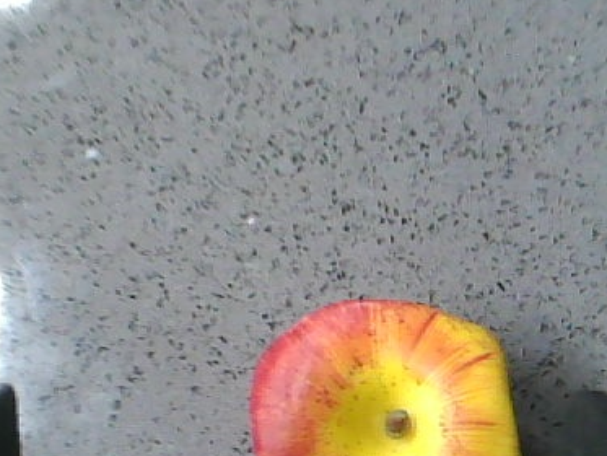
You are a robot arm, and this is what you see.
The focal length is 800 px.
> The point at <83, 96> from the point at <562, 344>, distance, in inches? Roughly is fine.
7 inches
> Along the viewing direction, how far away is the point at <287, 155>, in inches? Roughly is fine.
11 inches
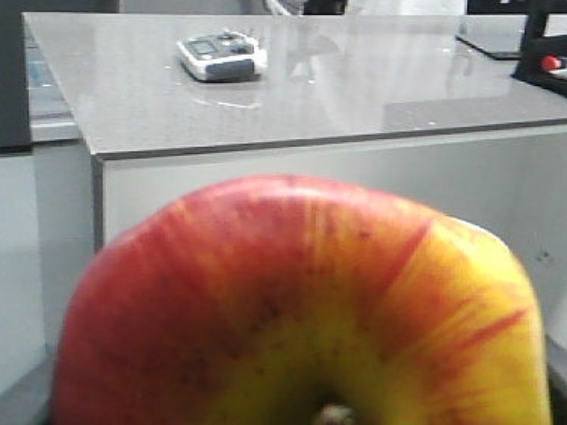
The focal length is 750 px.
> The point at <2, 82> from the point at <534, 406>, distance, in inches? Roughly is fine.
126 inches
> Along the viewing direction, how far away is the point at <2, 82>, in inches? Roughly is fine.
119 inches
